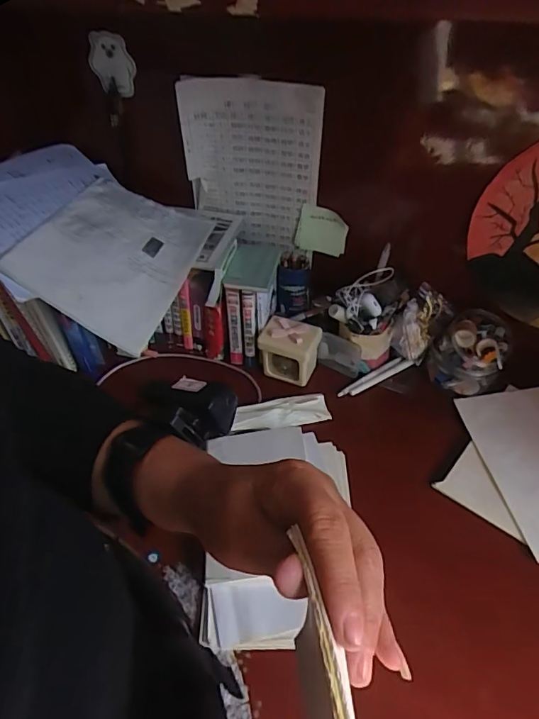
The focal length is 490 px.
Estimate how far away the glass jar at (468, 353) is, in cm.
80.2
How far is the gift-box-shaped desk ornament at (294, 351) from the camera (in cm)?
83.5
